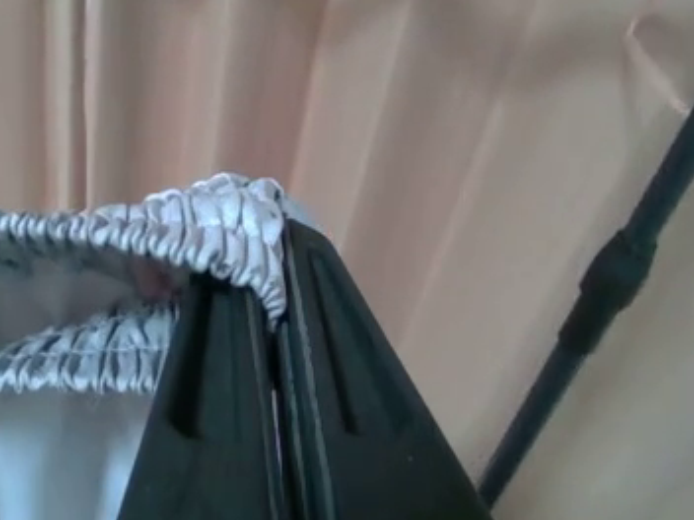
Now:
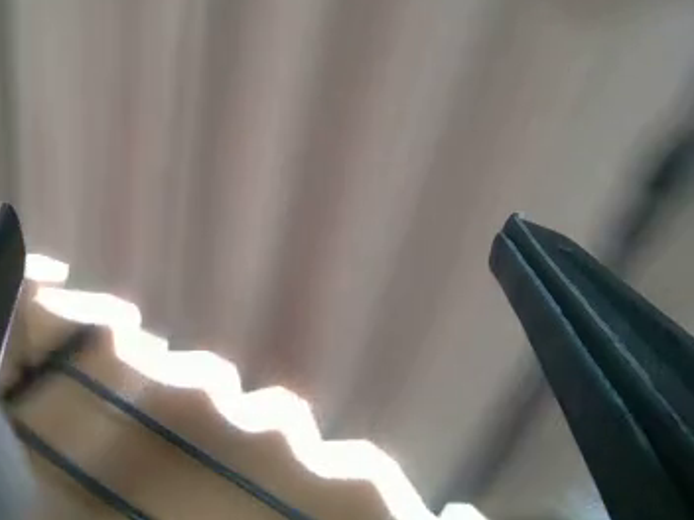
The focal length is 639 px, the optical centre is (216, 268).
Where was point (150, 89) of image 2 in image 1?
[57, 159]
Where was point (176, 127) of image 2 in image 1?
[88, 196]
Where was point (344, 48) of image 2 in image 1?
[259, 113]
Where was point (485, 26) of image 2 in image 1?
[403, 89]
